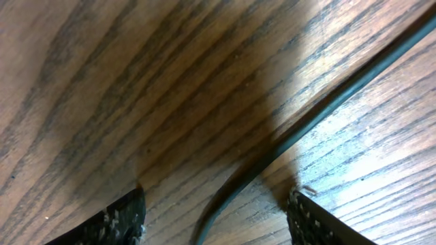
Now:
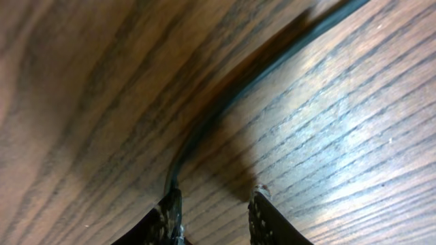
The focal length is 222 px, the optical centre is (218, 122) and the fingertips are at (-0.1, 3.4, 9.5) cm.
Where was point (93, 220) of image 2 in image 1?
[54, 210]
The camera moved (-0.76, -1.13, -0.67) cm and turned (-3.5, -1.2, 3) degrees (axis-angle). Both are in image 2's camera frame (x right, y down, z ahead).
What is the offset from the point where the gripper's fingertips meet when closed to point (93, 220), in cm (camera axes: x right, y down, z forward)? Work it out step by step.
In image 1: (54, 210)
Lens distortion: small
Without the rotation = (54, 210) rotated by (3.5, 1.2, -3) degrees = (69, 201)
Disparity in x = 69 - 93 = -24 px
Pixels from centre = 69 - 218 = -149 px
Depth = (focal length * move right - pixels from centre * move ahead) / disparity = (222 * (-0.76) - (-149) * (-0.67)) / (-24) = (-168.72 - 99.83) / (-24) = -268.55 / (-24) = 11.2 cm
Right of the camera = (x - centre x) * depth / focal length = (93 - 218) * 11.2 / 222 = -6.3 cm
Down from the camera = (y - centre y) * depth / focal length = (220 - 122) * 11.2 / 222 = 4.9 cm
From the fingertips = (right, down, depth) - fingertips = (-6.3, 4.9, 11.2) - (-0.1, 3.4, 9.5) = (-6.2, 1.5, 1.7) cm
Is that point where the fingertips would close? no
